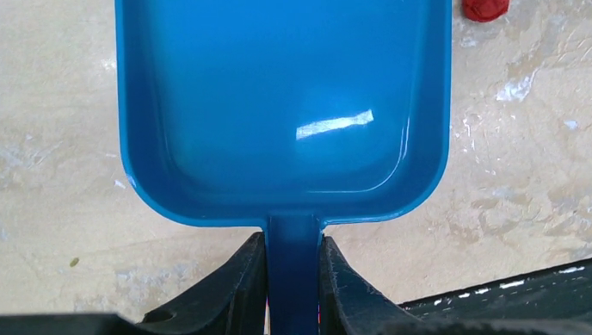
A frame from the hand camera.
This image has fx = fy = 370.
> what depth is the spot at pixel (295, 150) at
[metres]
The spot at pixel (295, 150) sits about 0.149 m away.
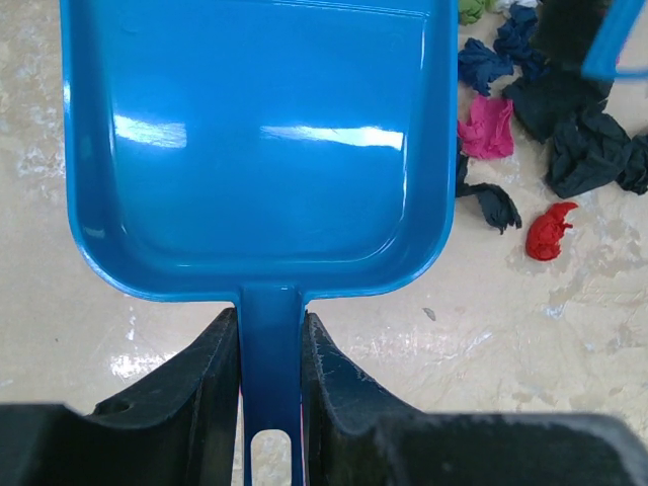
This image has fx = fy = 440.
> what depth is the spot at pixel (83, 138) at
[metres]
The spot at pixel (83, 138) sits about 0.124 m away.
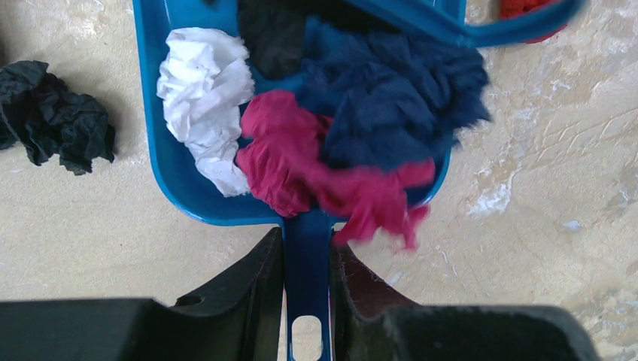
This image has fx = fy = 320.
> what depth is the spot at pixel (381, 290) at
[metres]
The spot at pixel (381, 290) sits about 0.080 m away.
